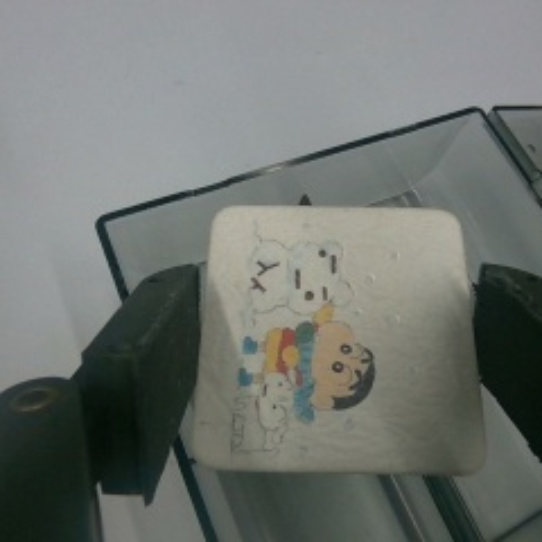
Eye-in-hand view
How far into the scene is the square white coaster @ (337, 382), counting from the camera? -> Approx. 0.086 m
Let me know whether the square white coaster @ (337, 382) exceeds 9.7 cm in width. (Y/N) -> N
